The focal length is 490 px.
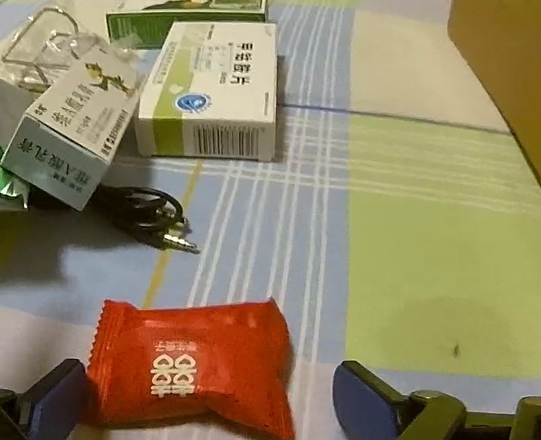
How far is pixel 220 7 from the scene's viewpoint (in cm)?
33.5

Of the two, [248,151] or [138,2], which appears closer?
[248,151]

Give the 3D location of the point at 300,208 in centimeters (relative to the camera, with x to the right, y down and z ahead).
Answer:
(1.4, -0.5, 23.3)

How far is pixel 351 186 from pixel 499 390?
0.121 metres

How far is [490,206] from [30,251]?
22.2 cm

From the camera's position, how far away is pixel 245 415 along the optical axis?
143 mm

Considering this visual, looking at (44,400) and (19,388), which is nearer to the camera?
(44,400)

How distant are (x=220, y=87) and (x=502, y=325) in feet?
0.594

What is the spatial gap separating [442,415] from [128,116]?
0.615ft

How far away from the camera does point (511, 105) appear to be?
0.947ft

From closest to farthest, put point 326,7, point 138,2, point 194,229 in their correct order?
point 194,229 < point 138,2 < point 326,7

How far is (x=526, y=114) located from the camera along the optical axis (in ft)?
0.885

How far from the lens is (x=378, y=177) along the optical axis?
0.253 meters

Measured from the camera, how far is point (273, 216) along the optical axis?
0.746ft

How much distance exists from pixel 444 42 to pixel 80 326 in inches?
13.93

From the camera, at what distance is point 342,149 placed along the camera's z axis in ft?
0.881

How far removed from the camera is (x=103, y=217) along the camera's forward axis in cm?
21.9

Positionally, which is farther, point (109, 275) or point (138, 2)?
point (138, 2)

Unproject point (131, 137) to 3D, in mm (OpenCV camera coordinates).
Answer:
(-76, -46, 269)

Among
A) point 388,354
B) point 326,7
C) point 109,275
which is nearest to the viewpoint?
point 388,354

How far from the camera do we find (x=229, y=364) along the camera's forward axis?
14.6 cm

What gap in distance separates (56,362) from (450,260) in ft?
0.546

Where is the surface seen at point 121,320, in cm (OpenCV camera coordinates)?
(-4.8, 3.3, 15.9)
